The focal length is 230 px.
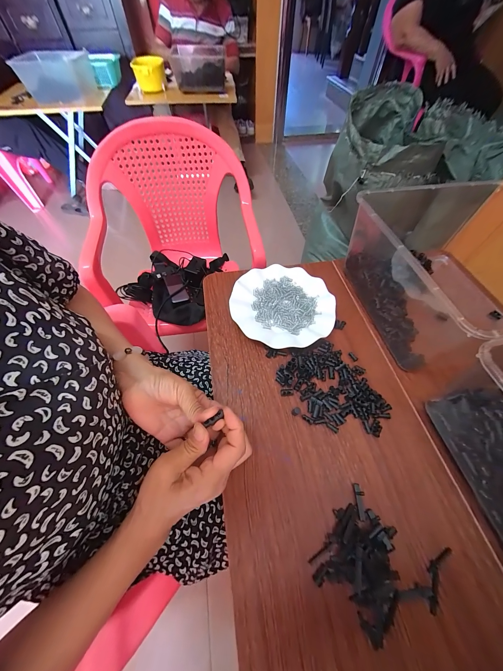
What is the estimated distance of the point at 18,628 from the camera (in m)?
0.214

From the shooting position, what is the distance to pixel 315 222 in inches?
38.90

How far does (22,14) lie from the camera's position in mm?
1293

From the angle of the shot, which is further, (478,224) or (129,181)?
(129,181)

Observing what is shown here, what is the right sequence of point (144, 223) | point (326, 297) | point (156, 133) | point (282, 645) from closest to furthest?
point (282, 645)
point (326, 297)
point (156, 133)
point (144, 223)

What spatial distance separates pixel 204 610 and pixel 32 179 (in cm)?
264.7

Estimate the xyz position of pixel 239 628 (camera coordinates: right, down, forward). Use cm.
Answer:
(-1.2, 28.3, 22.0)

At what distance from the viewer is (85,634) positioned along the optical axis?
0.672 ft

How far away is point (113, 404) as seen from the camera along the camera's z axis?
23.4 cm

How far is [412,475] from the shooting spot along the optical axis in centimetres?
29.5

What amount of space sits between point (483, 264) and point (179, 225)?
0.823 metres

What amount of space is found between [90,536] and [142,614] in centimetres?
12.7

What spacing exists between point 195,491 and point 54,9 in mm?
2536

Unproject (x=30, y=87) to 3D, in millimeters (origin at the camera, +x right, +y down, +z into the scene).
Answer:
(-1107, -1240, 1137)

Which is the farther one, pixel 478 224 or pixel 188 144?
pixel 188 144

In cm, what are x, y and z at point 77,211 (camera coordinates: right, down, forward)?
(-108.7, -77.3, 142.1)

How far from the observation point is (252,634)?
217 millimetres

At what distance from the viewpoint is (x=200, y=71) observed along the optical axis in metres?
1.489

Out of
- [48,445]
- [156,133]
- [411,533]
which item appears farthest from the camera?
[156,133]

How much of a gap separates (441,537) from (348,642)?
0.144 metres

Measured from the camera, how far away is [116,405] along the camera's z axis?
0.788 feet

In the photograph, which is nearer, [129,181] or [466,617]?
[466,617]

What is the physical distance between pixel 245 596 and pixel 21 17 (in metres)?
2.707
